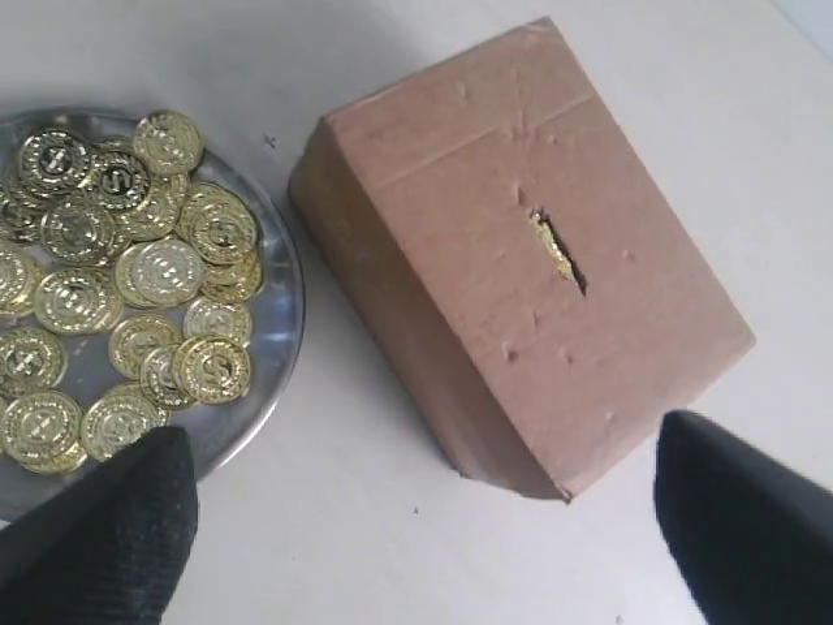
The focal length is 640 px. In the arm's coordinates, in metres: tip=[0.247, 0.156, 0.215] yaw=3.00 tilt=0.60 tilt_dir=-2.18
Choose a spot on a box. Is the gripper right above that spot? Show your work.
Box: pixel (530, 285)
Spot straight below the gripper: (278, 420)
Gap right in the picture ≈ 0.094 m
Gap up in the picture ≈ 0.062 m
Picture right, in the arm's axes = (cos(yaw), sin(yaw)) = (cos(3.00), sin(3.00)) = (-0.990, 0.141)
Picture up, in the arm's axes = (-sin(yaw), cos(yaw)) = (-0.141, -0.990)
Move = gap right × picture right + gap up × picture up = 0.094 × (-0.990, 0.141) + 0.062 × (-0.141, -0.990) = (-0.102, -0.048) m
New position = tip + move = (0.247, 0.156) + (-0.102, -0.048) = (0.145, 0.108) m
Distance to move = √((-0.102)² + (-0.048)²) = 0.113 m
Lined up (within 0.02 m)? 0.113 ≥ 0.02, so no
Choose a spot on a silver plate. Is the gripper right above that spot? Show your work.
Silver plate: pixel (221, 430)
Spot straight below the gripper: (278, 420)
Gap right in the picture ≈ -0.029 m
Gap up in the picture ≈ -0.004 m
Picture right, in the arm's axes = (cos(yaw), sin(yaw)) = (cos(3.00), sin(3.00)) = (-0.990, 0.141)
Picture up, in the arm's axes = (-sin(yaw), cos(yaw)) = (-0.141, -0.990)
Move = gap right × picture right + gap up × picture up = -0.029 × (-0.990, 0.141) + (-0.004) × (-0.141, -0.990) = (0.029, 0.000) m
New position = tip + move = (0.247, 0.156) + (0.029, 0.000) = (0.276, 0.156) m
Distance to move = √(0.029² + 0.000²) = 0.029 m
Lined up (within 0.02 m)? 0.029 ≥ 0.02, so no
